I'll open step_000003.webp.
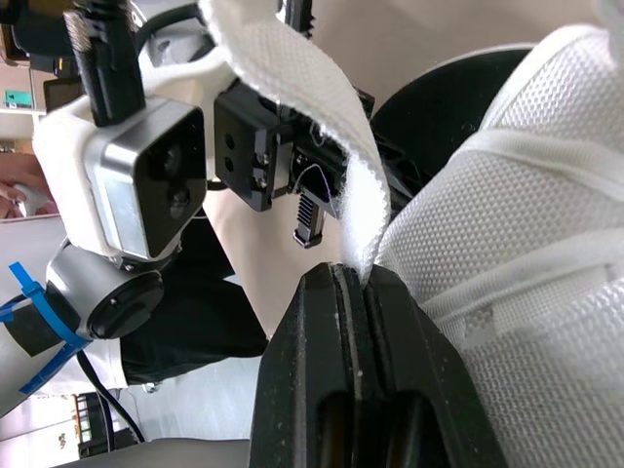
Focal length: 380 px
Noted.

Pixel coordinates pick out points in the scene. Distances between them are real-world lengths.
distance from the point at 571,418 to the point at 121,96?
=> 0.126 m
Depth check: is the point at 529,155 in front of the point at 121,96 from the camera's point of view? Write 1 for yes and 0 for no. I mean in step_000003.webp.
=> 1
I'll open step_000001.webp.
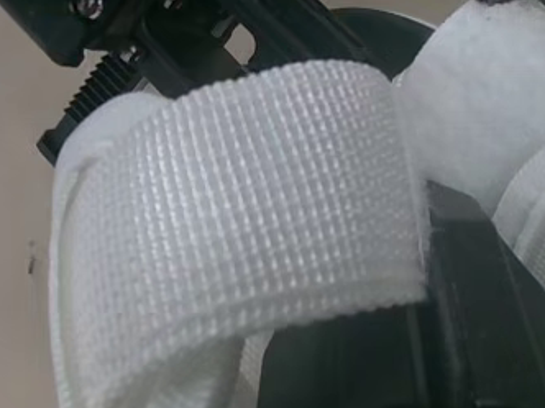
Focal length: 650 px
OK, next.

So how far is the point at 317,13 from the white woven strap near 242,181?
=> 0.072 m
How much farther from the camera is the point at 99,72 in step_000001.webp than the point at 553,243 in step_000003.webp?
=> 0.067 m
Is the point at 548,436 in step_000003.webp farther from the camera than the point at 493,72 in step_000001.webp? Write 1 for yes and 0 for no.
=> 0
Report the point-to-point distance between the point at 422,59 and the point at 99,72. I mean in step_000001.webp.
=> 0.074 m
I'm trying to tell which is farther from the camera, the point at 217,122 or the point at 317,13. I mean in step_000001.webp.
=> The point at 317,13
